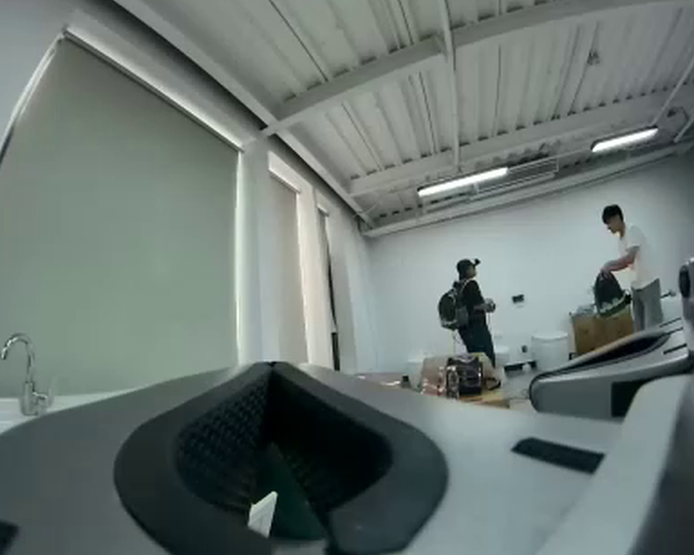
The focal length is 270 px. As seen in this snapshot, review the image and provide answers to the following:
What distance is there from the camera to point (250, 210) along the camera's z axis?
1899mm

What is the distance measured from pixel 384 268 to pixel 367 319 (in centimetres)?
90.6

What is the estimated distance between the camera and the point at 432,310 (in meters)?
4.312

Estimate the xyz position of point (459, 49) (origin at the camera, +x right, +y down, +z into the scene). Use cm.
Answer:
(91.4, -155.6, 157.2)

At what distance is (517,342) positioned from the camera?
3.926 metres

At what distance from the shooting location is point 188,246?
4.587 ft

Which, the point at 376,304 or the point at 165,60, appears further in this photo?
the point at 376,304

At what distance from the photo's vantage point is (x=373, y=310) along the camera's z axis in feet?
14.679

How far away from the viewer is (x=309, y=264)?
2831 millimetres

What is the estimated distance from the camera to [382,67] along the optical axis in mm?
1713

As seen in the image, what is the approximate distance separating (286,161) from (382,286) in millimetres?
2666

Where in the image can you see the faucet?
(29, 398)

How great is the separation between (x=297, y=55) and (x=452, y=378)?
255.1 cm

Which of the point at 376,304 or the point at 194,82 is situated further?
the point at 376,304

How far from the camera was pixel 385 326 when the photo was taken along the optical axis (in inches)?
173.96

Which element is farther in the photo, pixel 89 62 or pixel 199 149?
pixel 199 149

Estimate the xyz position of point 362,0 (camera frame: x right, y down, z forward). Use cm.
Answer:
(22.1, -171.9, 125.0)

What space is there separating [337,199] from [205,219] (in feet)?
8.053
